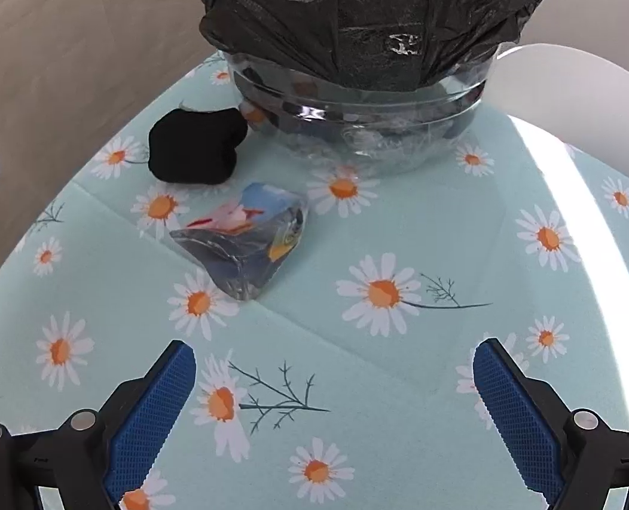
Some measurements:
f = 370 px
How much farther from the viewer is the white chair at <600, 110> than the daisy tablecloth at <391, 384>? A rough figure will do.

Roughly 4 in.

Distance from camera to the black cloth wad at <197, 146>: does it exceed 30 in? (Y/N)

N

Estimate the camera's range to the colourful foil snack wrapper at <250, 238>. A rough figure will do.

10 in.

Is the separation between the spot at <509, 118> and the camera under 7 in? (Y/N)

N

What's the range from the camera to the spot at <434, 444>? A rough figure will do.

About 8 in from the camera.

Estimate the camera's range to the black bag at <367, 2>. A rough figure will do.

6 in from the camera.

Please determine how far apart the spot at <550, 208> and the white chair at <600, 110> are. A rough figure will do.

The distance is about 8 in.

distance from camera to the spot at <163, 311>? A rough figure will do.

Maybe 10 in.

